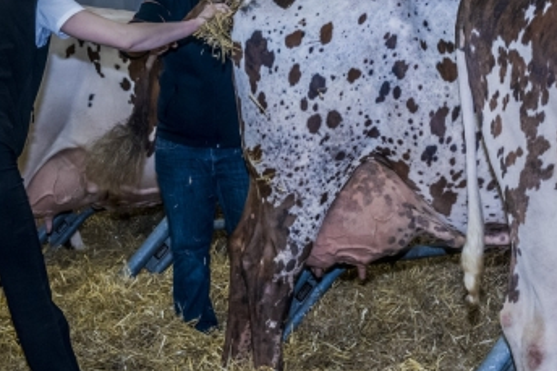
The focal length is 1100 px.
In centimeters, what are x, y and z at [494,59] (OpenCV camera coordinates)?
(60, -35, 301)

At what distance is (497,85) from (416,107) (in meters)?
0.81

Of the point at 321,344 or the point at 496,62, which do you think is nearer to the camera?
the point at 496,62

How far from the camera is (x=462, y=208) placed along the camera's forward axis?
3859mm

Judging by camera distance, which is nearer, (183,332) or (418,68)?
(418,68)

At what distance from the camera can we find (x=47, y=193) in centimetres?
595

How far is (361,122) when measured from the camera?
3850mm

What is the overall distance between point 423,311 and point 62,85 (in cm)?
228

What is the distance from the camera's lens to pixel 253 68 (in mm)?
3993

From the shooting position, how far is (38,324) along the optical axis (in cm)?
368

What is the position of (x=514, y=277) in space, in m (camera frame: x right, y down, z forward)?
(0.65, 0.25, 2.98)

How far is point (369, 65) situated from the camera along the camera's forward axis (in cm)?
382

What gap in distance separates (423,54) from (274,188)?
73cm

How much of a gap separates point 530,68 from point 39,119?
3.52m

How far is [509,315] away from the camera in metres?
2.99

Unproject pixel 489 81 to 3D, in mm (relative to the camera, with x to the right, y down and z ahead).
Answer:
(589, -289, 3032)

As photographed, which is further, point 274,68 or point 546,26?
point 274,68

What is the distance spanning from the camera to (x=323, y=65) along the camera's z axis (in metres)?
3.88

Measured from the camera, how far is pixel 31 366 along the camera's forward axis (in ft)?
12.2

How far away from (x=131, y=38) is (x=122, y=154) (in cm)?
228

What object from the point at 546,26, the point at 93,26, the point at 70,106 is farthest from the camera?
the point at 70,106

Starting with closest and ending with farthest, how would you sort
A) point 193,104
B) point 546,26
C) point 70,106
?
1. point 546,26
2. point 193,104
3. point 70,106

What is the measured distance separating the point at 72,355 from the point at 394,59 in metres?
1.51
